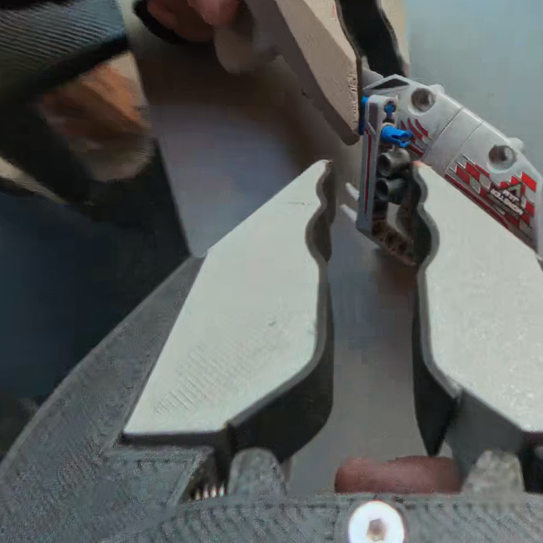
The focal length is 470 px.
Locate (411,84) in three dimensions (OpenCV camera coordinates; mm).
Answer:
(46, -62, 141)

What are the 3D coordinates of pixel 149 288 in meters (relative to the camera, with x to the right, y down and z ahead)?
(-0.066, 0.007, 0.301)

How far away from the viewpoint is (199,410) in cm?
7.3

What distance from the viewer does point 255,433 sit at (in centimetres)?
7.0

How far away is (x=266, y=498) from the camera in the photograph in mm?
59

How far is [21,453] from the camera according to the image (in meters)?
0.073

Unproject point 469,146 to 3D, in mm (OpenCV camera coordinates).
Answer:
(62, -39, 132)

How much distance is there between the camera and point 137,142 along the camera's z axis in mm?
1243

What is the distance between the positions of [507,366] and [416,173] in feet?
0.210

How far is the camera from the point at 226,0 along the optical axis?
16.1 cm

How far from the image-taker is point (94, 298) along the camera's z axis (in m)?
0.270

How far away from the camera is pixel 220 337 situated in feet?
0.272

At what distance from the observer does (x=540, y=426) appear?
6.1 centimetres
